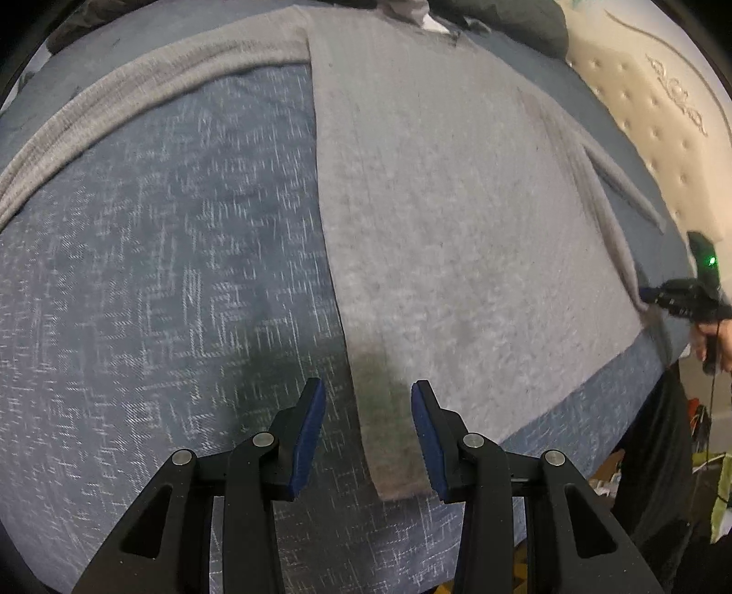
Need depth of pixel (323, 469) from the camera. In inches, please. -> It's 4.9 in away.
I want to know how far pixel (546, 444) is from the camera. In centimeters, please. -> Pixel (546, 444) sits about 15.8 cm away.
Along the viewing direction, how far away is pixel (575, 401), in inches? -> I'd say 6.9 in.
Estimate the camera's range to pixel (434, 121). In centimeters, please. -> Roughly 20.3 cm.
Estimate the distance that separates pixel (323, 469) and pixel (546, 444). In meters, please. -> ~0.156 m
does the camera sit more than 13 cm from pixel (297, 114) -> yes
